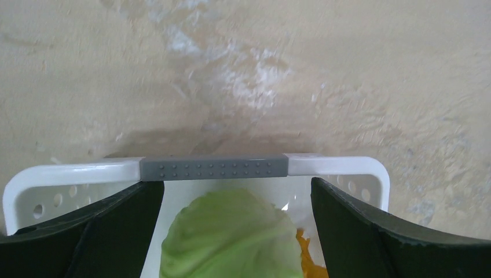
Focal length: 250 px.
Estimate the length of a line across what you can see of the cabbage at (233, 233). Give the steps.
True size ≈ 8.8 cm
Endpoints: (168, 233), (295, 233)
Apparent size = 295 − 168 = 127 px
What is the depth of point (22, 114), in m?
0.192
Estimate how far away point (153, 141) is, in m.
0.209
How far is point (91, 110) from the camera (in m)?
0.198
